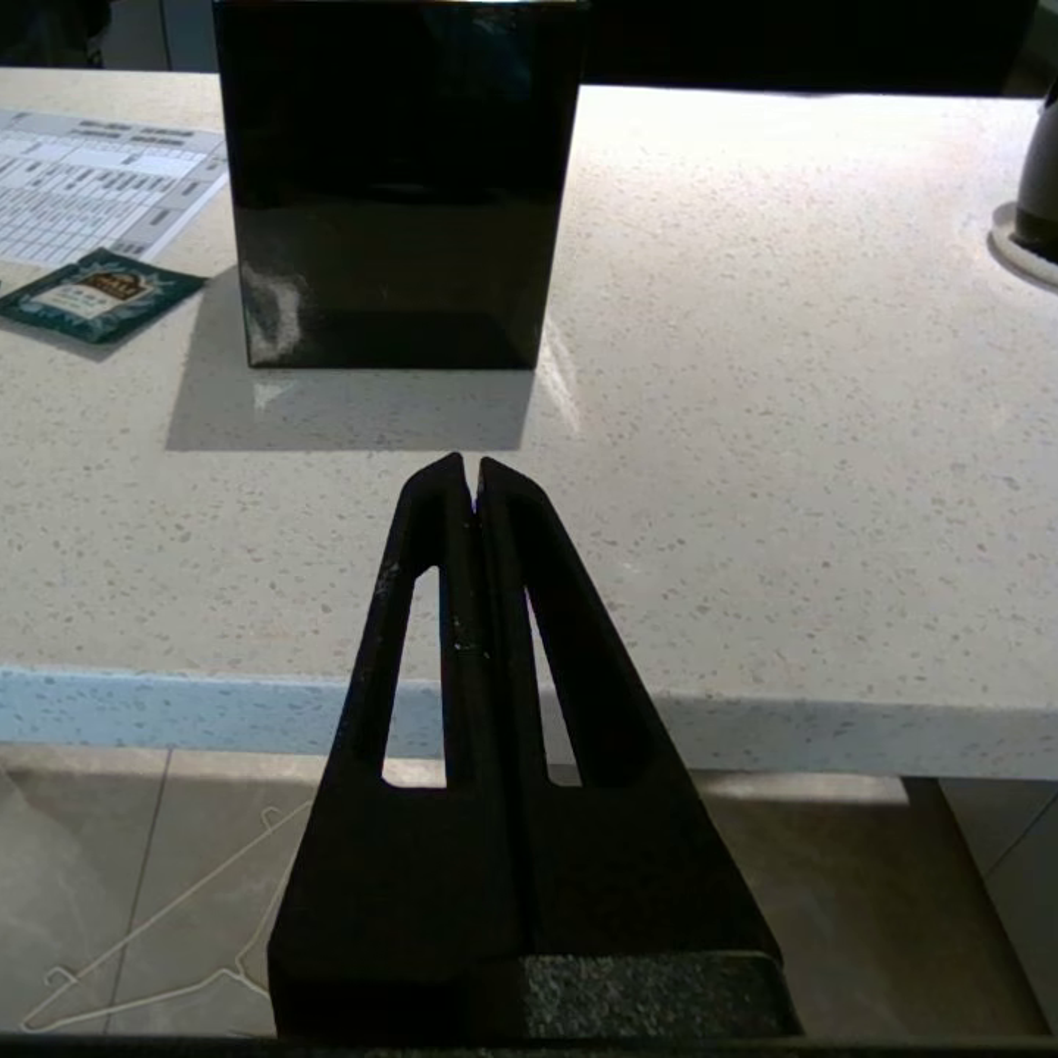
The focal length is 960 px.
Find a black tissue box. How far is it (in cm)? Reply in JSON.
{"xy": [397, 97], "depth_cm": 34.2}
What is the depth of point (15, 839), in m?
1.139
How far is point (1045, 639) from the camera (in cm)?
31.5
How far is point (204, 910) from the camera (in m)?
1.078
